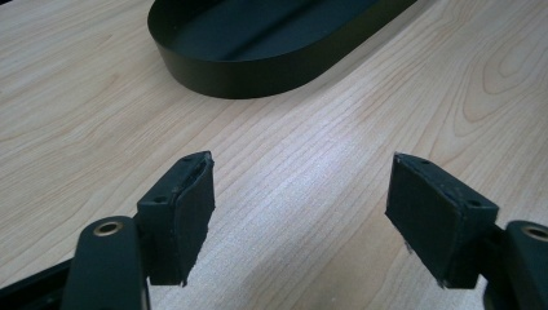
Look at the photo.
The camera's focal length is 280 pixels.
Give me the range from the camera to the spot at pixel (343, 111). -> 17.8cm
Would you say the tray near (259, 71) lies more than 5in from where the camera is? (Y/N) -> Y
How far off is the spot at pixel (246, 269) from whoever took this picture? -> 12.8cm
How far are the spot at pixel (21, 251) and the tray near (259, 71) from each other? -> 16.2cm
